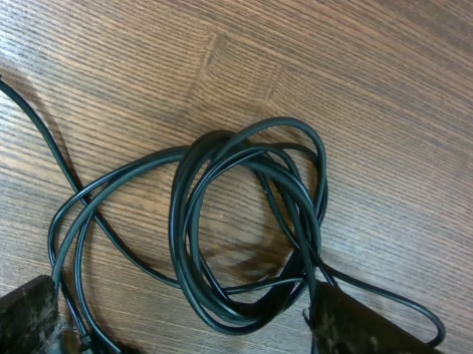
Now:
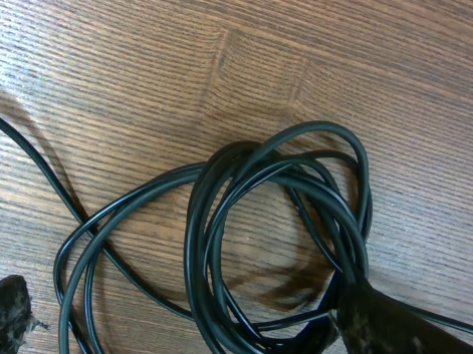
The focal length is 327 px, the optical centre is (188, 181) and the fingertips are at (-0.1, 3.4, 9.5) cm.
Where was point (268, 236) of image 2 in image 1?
[239, 215]
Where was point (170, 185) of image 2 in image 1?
[156, 163]
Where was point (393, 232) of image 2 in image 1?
[344, 219]
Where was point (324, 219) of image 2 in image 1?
[288, 203]
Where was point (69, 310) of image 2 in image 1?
[60, 271]
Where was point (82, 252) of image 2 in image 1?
[75, 218]
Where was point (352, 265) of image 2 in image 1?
[308, 242]
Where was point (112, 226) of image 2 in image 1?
[104, 196]
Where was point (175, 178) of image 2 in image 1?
[161, 157]
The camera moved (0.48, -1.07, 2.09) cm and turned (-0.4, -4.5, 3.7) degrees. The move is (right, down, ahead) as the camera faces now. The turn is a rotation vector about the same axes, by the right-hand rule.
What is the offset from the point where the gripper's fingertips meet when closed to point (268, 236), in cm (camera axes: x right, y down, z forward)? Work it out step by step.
In image 1: (239, 215)
Lens distortion: small
Corrected for the turn = (239, 215) rotated by (0.4, 4.5, -3.7) degrees = (268, 209)
Shift in y = 209 - 236 = -27 px
Pixels from centre = 209 - 181 = 28 px
Depth = (focal length * move down - pixels from centre * move ahead) / shift = (327 * (-1.07) - 28 * 2.09) / (-27) = (-349.89 - 58.52) / (-27) = -408.41 / (-27) = 15.1 cm
Right of the camera = (x - centre x) * depth / focal length = (268 - 188) * 15.1 / 327 = 3.7 cm
Down from the camera = (y - centre y) * depth / focal length = (236 - 181) * 15.1 / 327 = 2.5 cm
Offset = (right, down, depth) - fingertips = (3.7, 2.5, 15.1) - (-0.1, 3.4, 9.5) = (3.8, -0.9, 5.6) cm
Between the fingers? no
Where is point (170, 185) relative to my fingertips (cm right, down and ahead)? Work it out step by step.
In image 1: (156, 163)
Lens distortion: small
Corrected for the turn = (156, 163) rotated by (0.4, 4.5, -3.7) degrees = (181, 162)
Shift in y = 162 - 185 = -23 px
Pixels from centre = 162 - 181 = -19 px
Depth = (focal length * move down - pixels from centre * move ahead) / shift = (327 * (-1.07) - (-19) * 2.09) / (-23) = (-349.89 - (-39.71)) / (-23) = -310.18 / (-23) = 13.5 cm
Right of the camera = (x - centre x) * depth / focal length = (170 - 188) * 13.5 / 327 = -0.7 cm
Down from the camera = (y - centre y) * depth / focal length = (185 - 181) * 13.5 / 327 = 0.2 cm
Offset = (right, down, depth) - fingertips = (-0.7, 0.2, 13.5) - (-0.1, 3.4, 9.5) = (-0.6, -3.2, 4.0) cm
Between the fingers? no
